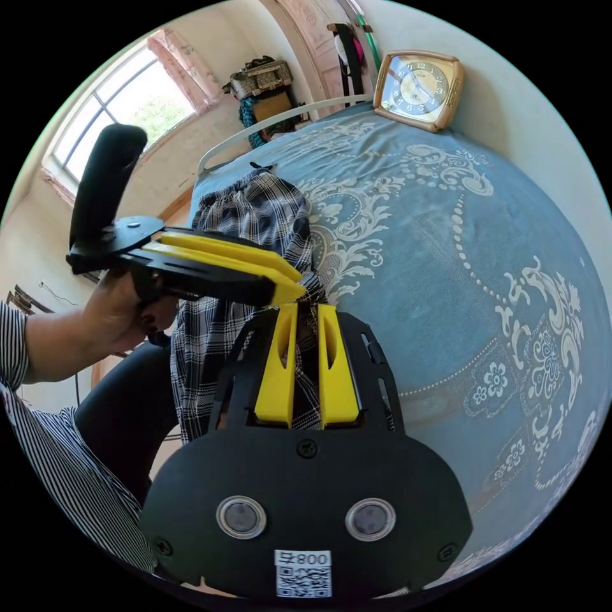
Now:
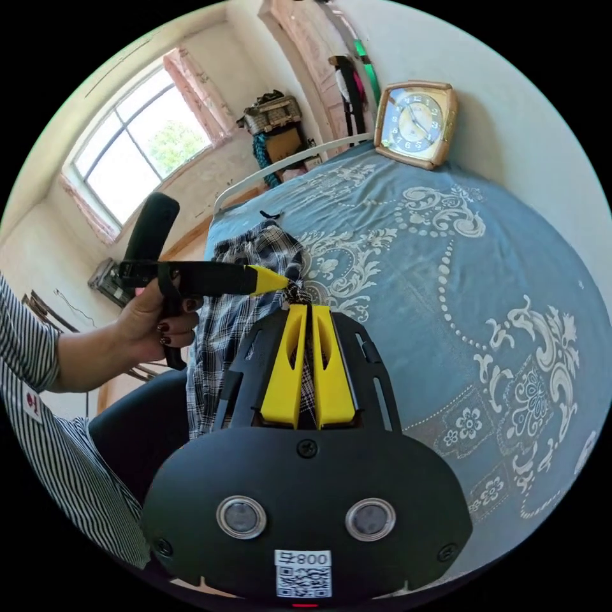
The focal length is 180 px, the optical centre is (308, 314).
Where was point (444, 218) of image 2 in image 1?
[452, 174]
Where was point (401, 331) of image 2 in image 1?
[420, 276]
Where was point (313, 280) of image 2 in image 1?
[315, 225]
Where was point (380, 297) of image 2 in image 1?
[394, 241]
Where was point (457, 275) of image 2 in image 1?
[471, 226]
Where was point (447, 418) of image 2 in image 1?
[475, 373]
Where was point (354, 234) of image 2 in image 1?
[358, 181]
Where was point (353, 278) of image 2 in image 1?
[361, 221]
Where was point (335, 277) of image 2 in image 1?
[340, 221]
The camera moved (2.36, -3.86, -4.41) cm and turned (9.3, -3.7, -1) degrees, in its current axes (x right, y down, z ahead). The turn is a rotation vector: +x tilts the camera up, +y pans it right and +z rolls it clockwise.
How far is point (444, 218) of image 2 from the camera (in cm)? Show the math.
Match in image 1: (452, 174)
Lens distortion: too large to triangulate
Depth ≈ 32.0 cm
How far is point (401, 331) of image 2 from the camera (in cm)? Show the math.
Match in image 1: (420, 276)
Lens distortion: too large to triangulate
Depth ≈ 24.7 cm
